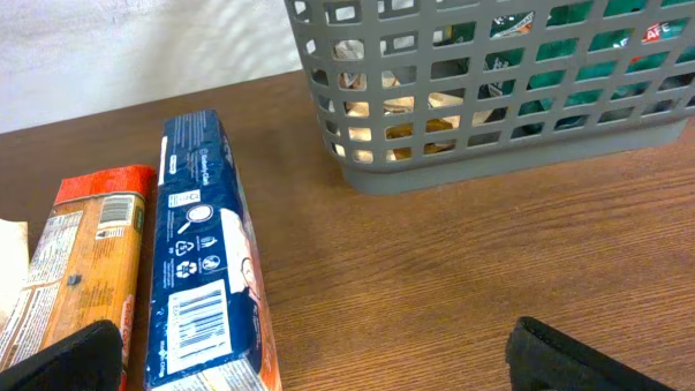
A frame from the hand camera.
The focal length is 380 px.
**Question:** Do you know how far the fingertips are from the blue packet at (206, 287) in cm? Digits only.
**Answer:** 12.7

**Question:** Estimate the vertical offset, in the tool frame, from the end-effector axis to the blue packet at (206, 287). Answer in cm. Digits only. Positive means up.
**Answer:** -5.6

